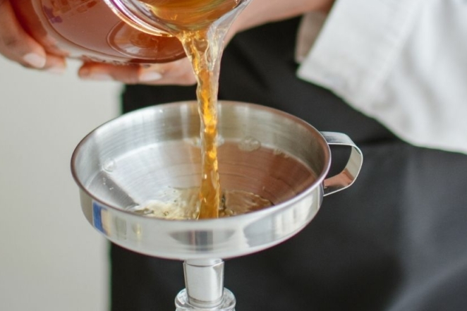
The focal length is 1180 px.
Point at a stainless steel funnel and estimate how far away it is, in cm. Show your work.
Location: (176, 168)
Edge pixels: (78, 183), (360, 168)
Span in the image = sqrt((360 - 78)**2 + (183 - 168)**2) = 282 px
Actual span ~ 12.8 cm
Depth = focal length * actual span / span in the image = 1180 * 12.8 / 282 = 53.6 cm
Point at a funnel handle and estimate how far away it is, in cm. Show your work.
Location: (348, 168)
Edge pixels: (340, 190), (345, 135)
Span in the image = sqrt((345 - 340)**2 + (190 - 135)**2) = 55 px
Actual span ~ 2.5 cm
Depth = focal length * actual span / span in the image = 1180 * 2.5 / 55 = 53.6 cm
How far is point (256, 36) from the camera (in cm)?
79.9
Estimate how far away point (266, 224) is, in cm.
46.9
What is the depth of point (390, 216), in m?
0.810
